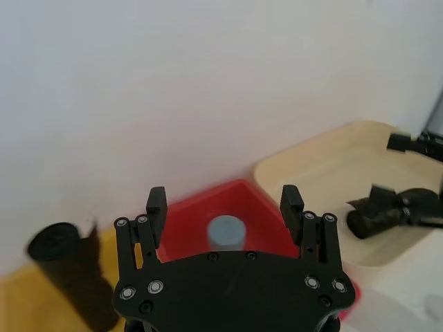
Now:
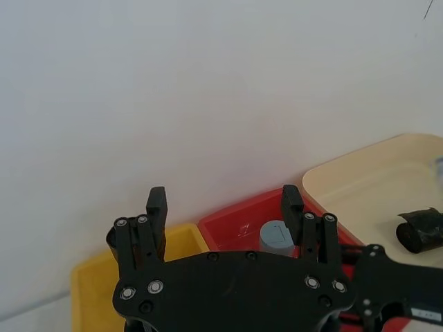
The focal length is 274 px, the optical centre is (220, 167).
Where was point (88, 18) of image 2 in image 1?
out of view
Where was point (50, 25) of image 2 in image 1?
out of view
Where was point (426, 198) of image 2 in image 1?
[374, 183]
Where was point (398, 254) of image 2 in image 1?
[346, 240]
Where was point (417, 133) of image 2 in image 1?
[365, 120]
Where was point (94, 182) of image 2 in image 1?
out of view
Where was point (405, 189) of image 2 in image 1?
[355, 176]
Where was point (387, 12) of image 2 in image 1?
out of view
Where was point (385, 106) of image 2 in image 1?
[334, 93]
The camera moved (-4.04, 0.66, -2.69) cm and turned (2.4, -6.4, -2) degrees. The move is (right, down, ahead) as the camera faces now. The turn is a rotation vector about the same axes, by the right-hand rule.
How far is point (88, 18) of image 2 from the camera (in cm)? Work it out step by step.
Same point in image 1: out of view, so can't triangulate
Estimated depth ≈ 25.6 cm
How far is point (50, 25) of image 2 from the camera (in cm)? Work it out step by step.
Same point in image 1: out of view, so can't triangulate
Estimated depth ≈ 24.8 cm
